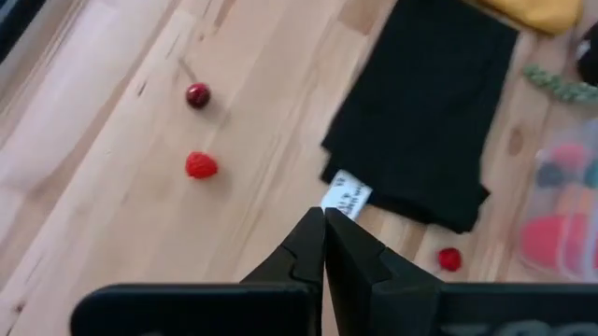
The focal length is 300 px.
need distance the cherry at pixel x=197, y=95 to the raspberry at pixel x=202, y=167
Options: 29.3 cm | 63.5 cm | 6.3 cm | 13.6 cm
6.3 cm
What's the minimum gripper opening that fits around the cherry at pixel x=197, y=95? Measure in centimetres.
2.1 cm
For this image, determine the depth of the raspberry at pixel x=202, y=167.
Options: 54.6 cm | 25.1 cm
25.1 cm
